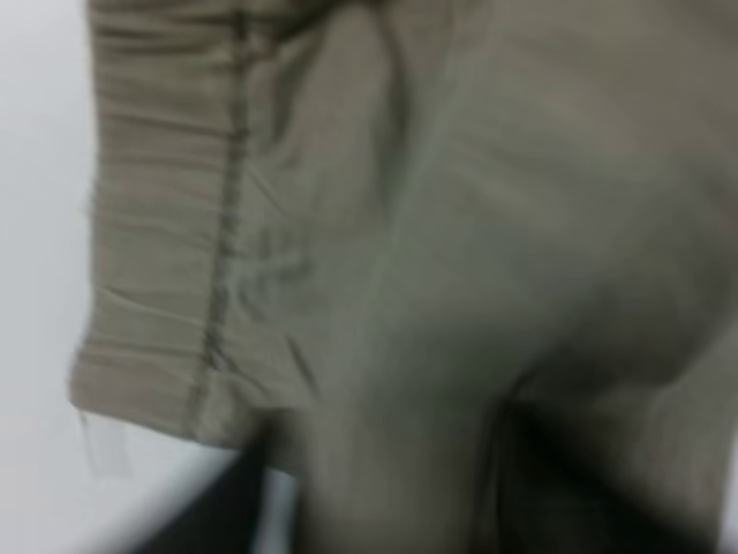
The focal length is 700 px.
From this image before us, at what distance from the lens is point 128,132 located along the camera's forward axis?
0.235 m

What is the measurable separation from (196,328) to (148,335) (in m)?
0.017

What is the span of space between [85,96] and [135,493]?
140 mm

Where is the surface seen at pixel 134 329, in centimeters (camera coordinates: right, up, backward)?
(-8.3, -1.8, -24.7)

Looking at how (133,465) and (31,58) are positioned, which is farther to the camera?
(133,465)

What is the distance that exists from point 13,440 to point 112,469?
3.5cm

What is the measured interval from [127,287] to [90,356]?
0.026 m

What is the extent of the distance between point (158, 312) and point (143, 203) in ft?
0.124

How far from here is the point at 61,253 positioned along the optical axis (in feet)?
0.773

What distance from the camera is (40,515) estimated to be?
254mm

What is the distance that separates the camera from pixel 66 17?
0.726ft

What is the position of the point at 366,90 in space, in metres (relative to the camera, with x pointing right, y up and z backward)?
(-0.002, 0.063, -0.238)

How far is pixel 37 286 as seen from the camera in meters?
0.236

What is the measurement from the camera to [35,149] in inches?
8.94

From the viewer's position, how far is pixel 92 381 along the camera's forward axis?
0.244 metres

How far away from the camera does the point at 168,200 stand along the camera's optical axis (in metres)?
0.238

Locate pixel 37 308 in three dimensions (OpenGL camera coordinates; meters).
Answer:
(-0.112, -0.010, -0.238)

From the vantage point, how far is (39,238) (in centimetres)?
23.2

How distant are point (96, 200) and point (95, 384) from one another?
63 millimetres
